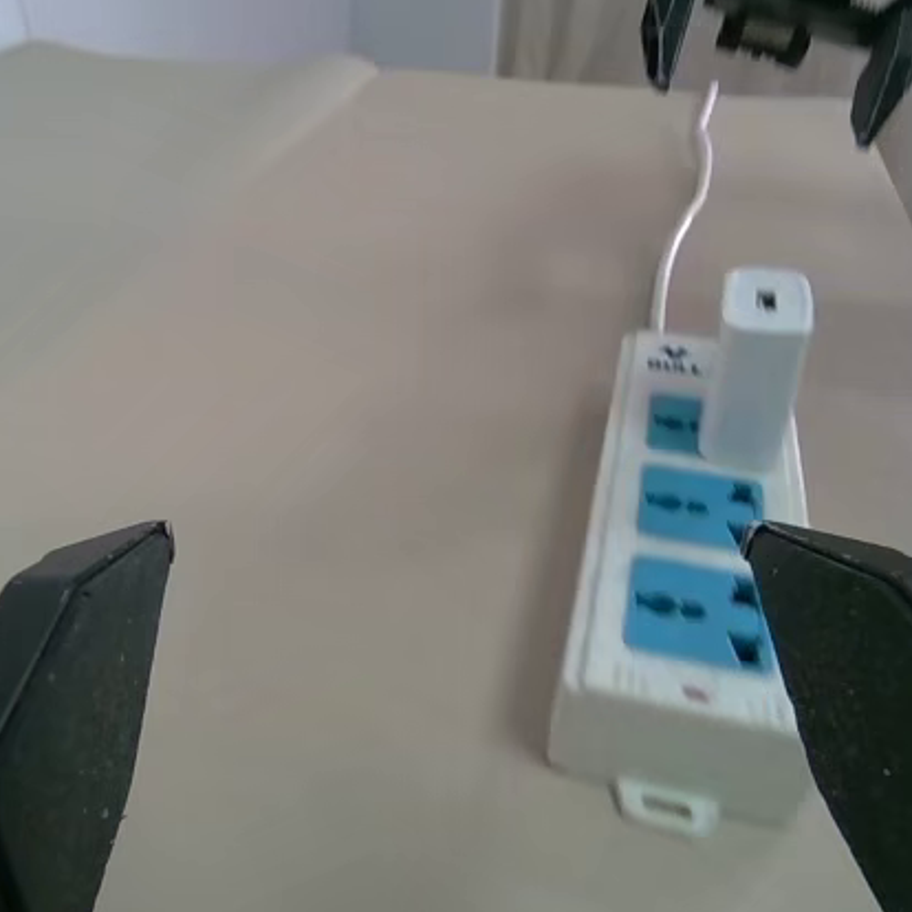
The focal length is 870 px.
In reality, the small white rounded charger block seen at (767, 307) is 2 centimetres wide.
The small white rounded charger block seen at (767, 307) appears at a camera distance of 23 centimetres.
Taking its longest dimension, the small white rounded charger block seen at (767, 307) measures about 6 centimetres.
